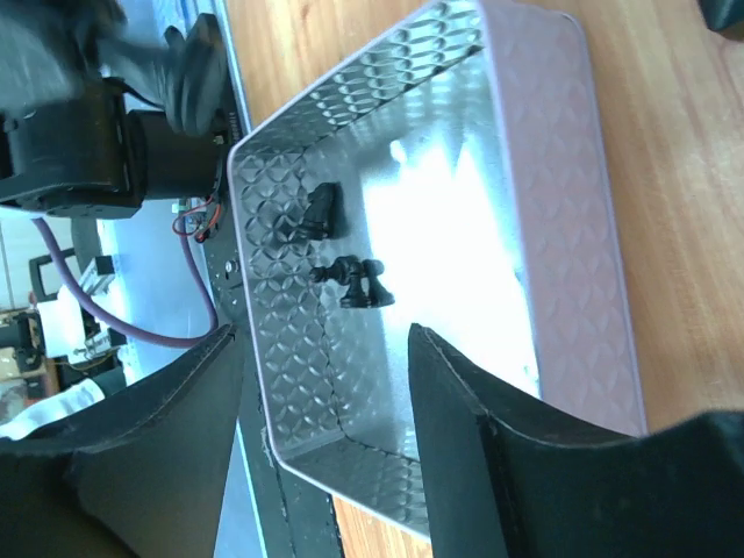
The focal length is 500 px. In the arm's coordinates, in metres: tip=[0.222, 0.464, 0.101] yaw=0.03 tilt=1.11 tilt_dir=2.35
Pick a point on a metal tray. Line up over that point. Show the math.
Metal tray: at (448, 124)
Spot straight below the gripper: (485, 299)
Offset right in the picture ~ -0.020 m
Offset up in the picture ~ 0.069 m
Picture right, in the arm's axes = (cos(yaw), sin(yaw)) = (cos(0.03), sin(0.03)) = (1.000, 0.030)
Picture up, in the arm's axes = (-sin(yaw), cos(yaw)) = (-0.030, 1.000)
Move = offset right * picture right + offset up * picture up = -0.020 * (1.000, 0.030) + 0.069 * (-0.030, 1.000) = (-0.022, 0.068) m
Target = tip + move = (0.222, 0.464) + (-0.022, 0.068) = (0.200, 0.532) m
Distance to move = sqrt((-0.022)**2 + 0.068**2) = 0.071 m
Already lined up (within 0.02 m)? 0.071 >= 0.02, so no
